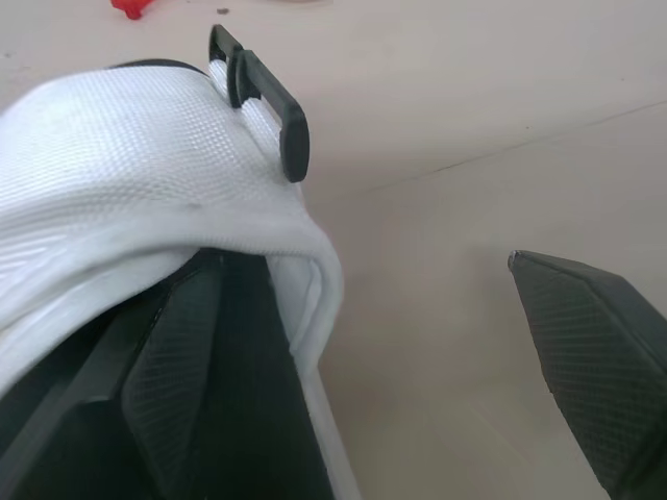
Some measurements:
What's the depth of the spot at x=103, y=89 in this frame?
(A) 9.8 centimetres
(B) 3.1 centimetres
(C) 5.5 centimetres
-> A
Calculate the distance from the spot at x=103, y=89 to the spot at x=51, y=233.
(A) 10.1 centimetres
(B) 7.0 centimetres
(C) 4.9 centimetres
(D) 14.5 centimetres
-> C
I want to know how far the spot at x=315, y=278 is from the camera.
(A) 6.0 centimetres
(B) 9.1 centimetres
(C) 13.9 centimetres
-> B
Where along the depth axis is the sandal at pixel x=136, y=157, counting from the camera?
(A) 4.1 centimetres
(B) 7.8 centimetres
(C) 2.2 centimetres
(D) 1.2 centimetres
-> B
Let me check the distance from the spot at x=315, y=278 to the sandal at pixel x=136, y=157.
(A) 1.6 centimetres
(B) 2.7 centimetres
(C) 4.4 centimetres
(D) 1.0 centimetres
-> C
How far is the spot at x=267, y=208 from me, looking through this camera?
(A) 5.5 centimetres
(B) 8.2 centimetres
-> B
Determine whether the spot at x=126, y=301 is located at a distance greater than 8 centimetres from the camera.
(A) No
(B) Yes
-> A
